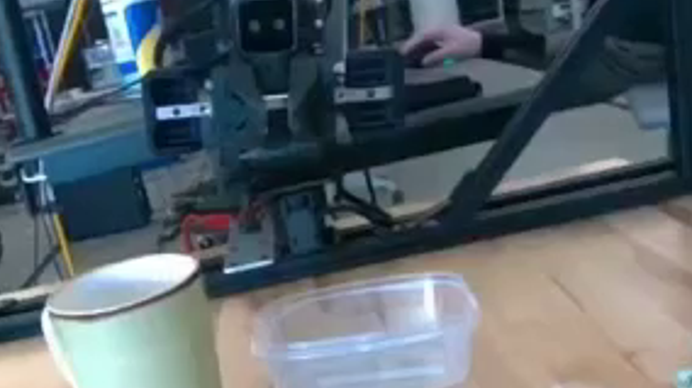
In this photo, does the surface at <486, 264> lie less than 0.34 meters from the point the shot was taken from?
No.
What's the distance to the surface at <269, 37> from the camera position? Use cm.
54.8 centimeters.
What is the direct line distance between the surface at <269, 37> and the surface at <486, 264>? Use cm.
21.3 centimeters.
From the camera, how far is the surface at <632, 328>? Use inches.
16.5 inches.
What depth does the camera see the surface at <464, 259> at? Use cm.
60.6 centimeters.
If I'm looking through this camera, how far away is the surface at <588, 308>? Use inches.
17.7 inches.
